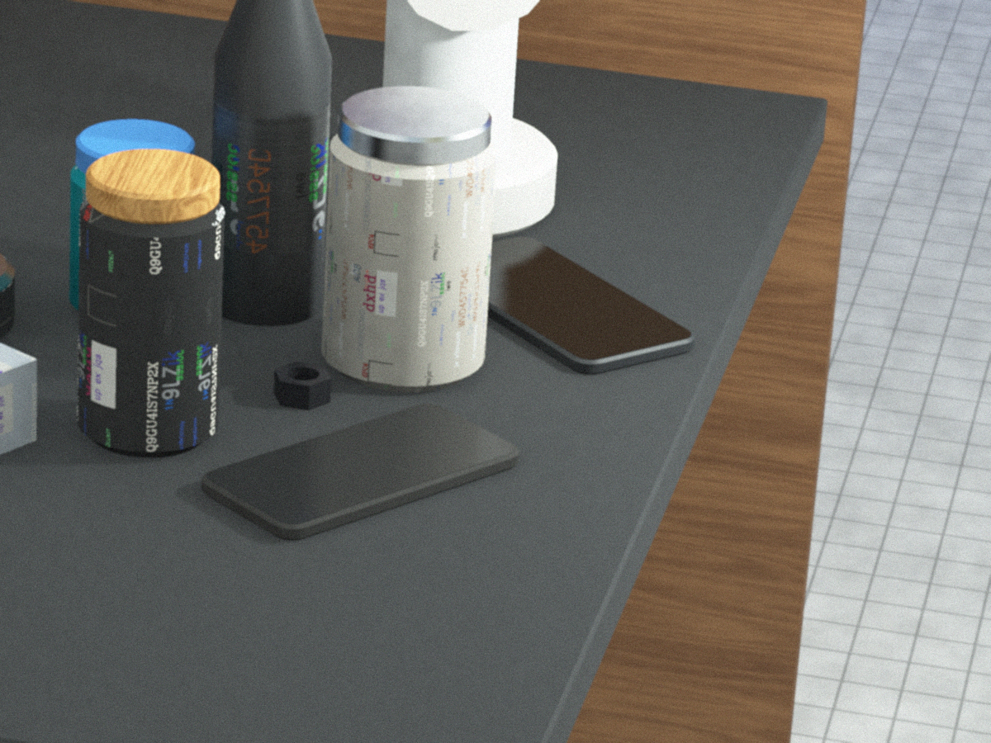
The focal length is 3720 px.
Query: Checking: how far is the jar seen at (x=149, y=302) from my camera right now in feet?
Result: 5.7 ft
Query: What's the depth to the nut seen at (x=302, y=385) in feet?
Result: 6.0 ft
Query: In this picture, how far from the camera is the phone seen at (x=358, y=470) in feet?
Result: 5.8 ft
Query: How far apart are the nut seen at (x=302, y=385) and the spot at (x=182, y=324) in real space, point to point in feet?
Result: 0.3 ft
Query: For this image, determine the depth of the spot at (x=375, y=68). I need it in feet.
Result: 7.6 ft
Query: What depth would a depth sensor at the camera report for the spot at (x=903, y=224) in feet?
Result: 12.3 ft
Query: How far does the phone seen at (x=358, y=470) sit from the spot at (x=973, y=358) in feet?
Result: 5.8 ft
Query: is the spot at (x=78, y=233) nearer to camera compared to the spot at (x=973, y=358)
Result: Yes
